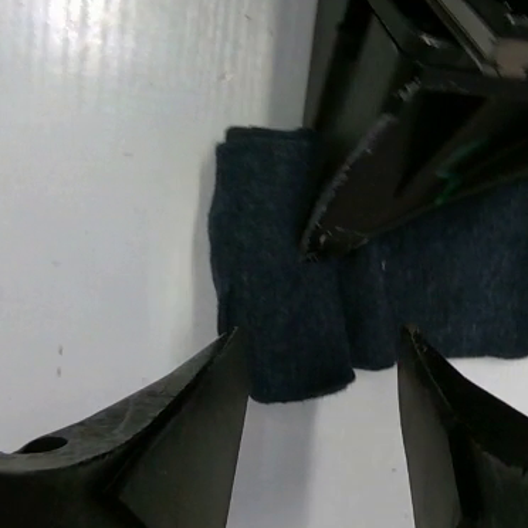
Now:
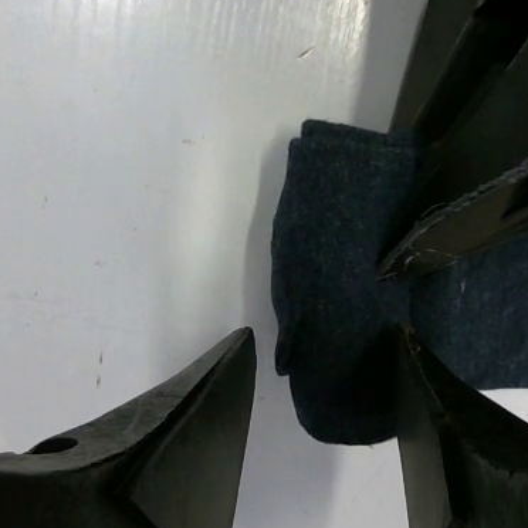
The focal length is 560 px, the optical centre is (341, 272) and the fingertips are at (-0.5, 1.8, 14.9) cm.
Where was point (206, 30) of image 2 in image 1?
[140, 63]
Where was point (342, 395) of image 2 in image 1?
[274, 357]
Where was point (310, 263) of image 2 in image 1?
[233, 241]
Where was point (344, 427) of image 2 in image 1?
[278, 387]
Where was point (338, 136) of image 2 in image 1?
[247, 135]
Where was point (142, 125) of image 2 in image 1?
[90, 143]
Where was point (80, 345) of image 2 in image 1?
[41, 338]
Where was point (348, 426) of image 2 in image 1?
[281, 385]
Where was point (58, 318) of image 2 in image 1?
[22, 314]
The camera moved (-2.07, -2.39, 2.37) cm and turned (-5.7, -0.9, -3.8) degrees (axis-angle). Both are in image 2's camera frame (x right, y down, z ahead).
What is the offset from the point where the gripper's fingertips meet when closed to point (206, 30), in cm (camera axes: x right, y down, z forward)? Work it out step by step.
In image 1: (140, 63)
Lens distortion: small
Without the rotation = (140, 63) rotated by (5.7, 0.9, 3.8) degrees = (158, -15)
Shift in x = 158 - 206 = -48 px
Pixels from centre = 158 - 341 = -183 px
Depth = (focal length × move right - pixels from centre × move ahead) / shift = (560 × (-2.07) - (-183) × 2.37) / (-48) = (-1159.2 - (-433.71)) / (-48) = -725.49 / (-48) = 15.1 cm
Right of the camera = (x - centre x) × depth / focal length = (206 - 341) × 15.1 / 560 = -3.6 cm
Down from the camera = (y - centre y) × depth / focal length = (30 - 272) × 15.1 / 560 = -6.5 cm
From the fingertips = (right, down, depth) - fingertips = (-3.6, -6.5, 15.1) - (-0.5, 1.8, 14.9) = (-3.1, -8.3, 0.2) cm
If I closed now, would that point be between the fingertips? no
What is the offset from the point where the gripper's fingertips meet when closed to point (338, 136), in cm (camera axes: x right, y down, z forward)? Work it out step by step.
In image 1: (247, 135)
Lens distortion: small
Without the rotation = (247, 135) rotated by (5.7, 0.9, 3.8) degrees = (265, 69)
Shift in x = 265 - 338 = -73 px
Pixels from centre = 265 - 341 = -76 px
Depth = (focal length × move right - pixels from centre × move ahead) / shift = (560 × (-2.07) - (-76) × 2.37) / (-73) = (-1159.2 - (-180.12)) / (-73) = -979.08 / (-73) = 13.4 cm
Right of the camera = (x - centre x) × depth / focal length = (338 - 341) × 13.4 / 560 = -0.1 cm
Down from the camera = (y - centre y) × depth / focal length = (136 - 272) × 13.4 / 560 = -3.3 cm
From the fingertips = (right, down, depth) - fingertips = (-0.1, -3.3, 13.4) - (-0.5, 1.8, 14.9) = (0.4, -5.1, -1.5) cm
If I closed now, would that point be between the fingertips? no
